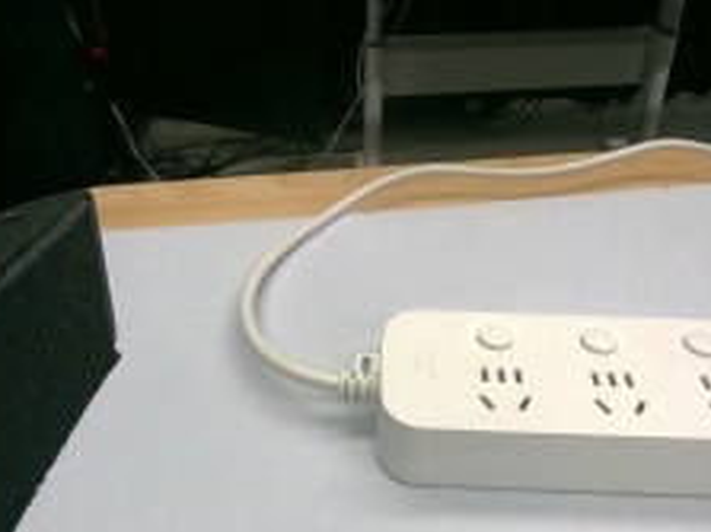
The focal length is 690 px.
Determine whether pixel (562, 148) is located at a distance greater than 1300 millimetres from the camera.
yes
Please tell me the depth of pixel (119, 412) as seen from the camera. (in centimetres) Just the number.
29.5
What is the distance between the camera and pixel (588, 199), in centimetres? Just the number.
44.7
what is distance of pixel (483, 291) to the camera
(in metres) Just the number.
0.364
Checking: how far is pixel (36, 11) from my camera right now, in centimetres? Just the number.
132.8
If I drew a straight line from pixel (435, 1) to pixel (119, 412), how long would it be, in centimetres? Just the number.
207.2
